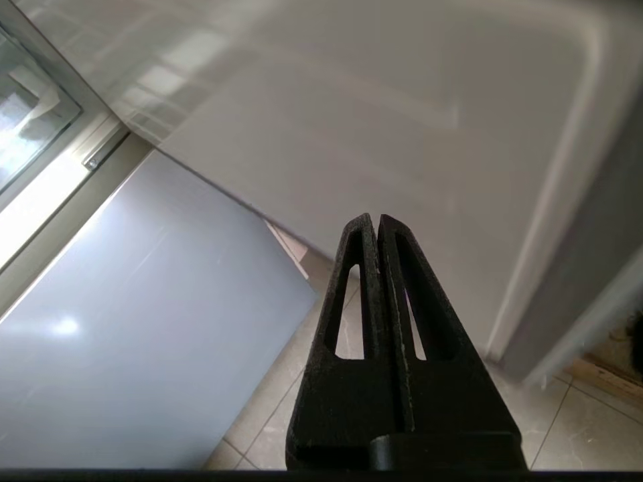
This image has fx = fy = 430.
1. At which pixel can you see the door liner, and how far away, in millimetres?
(390, 140), 237 millimetres
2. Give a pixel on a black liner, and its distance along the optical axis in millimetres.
Not in this picture
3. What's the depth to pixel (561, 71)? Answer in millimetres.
151
